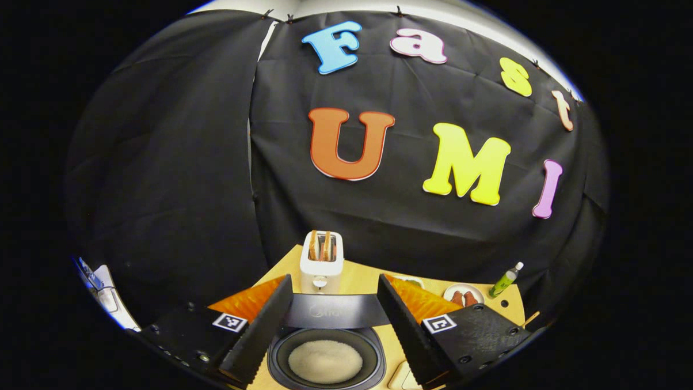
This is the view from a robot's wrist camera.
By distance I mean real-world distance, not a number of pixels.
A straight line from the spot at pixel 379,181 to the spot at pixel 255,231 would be 0.625 meters long.
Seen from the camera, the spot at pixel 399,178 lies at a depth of 0.619 meters.
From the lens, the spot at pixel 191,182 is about 0.482 meters away.
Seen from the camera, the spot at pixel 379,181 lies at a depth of 0.636 meters.
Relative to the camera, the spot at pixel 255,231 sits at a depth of 0.791 meters.
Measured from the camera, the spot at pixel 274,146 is 0.670 meters away.
